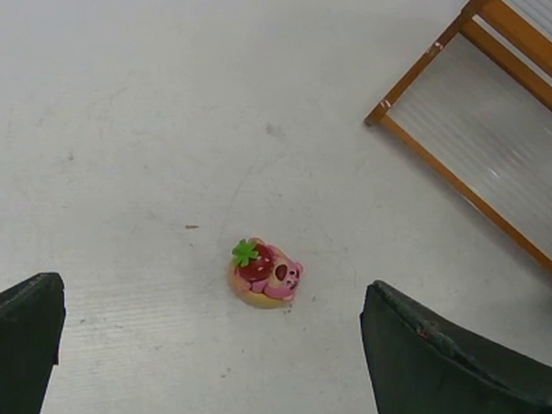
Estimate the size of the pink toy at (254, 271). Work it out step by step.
True size ≈ 6.0 cm
Edges: (233, 260), (295, 292)
Size in the image = √((295 - 233)² + (292 - 260)²) = 70 px
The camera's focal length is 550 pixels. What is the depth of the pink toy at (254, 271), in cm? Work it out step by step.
Distance = focal length × true size / size in the image = 550 × 6.0 / 70 = 47.1 cm
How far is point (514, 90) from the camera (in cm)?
60.6
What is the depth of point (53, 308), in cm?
14.1
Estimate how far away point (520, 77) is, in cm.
60.1
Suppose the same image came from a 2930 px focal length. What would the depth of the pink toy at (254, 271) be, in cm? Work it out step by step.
Distance = focal length × true size / size in the image = 2930 × 6.0 / 70 = 251.1 cm
